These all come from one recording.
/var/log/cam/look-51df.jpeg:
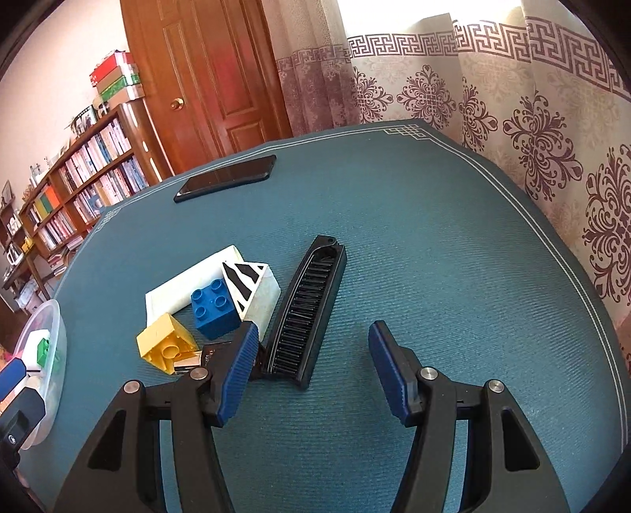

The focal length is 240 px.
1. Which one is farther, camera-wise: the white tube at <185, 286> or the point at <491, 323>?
The white tube at <185, 286>
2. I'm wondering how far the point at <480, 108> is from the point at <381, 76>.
About 23.4 cm
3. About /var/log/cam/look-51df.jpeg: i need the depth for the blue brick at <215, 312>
About 14.6 cm
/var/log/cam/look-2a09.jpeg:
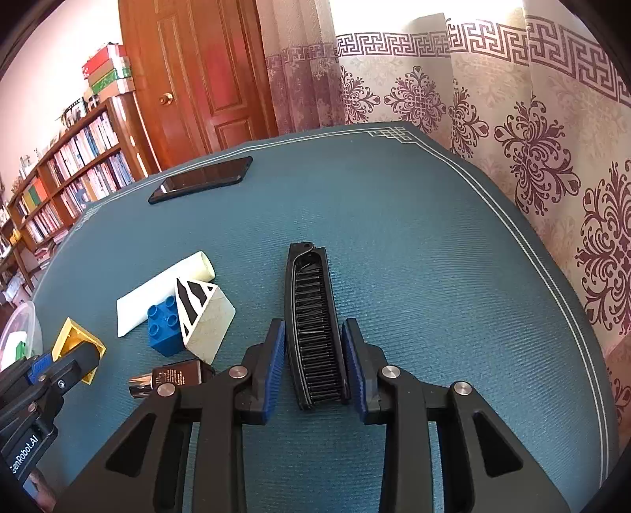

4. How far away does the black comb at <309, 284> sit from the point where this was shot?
About 13.8 cm
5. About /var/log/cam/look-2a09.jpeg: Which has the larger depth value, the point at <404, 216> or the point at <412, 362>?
The point at <404, 216>
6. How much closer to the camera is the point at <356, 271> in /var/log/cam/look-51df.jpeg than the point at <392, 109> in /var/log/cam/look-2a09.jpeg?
21.5 cm
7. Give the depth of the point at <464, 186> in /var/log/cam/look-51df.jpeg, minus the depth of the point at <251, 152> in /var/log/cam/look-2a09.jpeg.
-14.9 cm
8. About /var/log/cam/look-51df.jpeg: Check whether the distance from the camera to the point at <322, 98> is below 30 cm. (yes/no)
No
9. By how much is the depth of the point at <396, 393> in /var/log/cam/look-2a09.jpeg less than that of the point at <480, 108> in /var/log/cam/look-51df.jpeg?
13.9 cm
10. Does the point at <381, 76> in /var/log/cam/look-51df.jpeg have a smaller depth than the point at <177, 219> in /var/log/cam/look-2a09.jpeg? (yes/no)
No
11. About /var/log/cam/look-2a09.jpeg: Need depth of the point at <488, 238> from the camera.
About 16.4 cm
